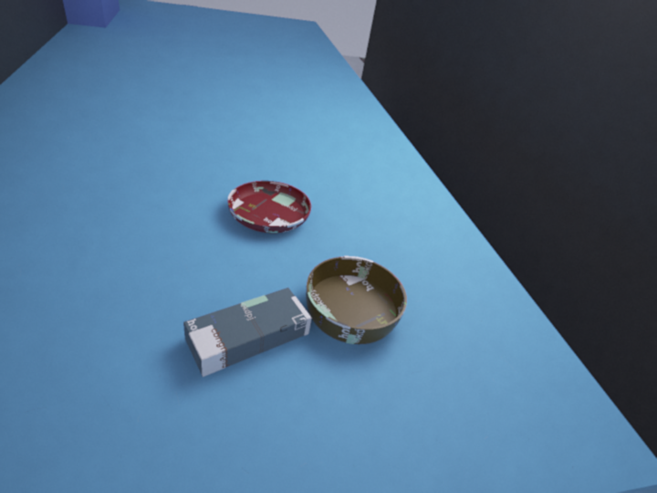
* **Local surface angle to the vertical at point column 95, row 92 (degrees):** 90
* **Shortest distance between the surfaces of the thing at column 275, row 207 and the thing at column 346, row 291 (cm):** 9.2
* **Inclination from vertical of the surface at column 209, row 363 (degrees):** 0
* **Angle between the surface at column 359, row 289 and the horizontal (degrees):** 0
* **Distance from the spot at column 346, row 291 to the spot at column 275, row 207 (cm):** 19.5
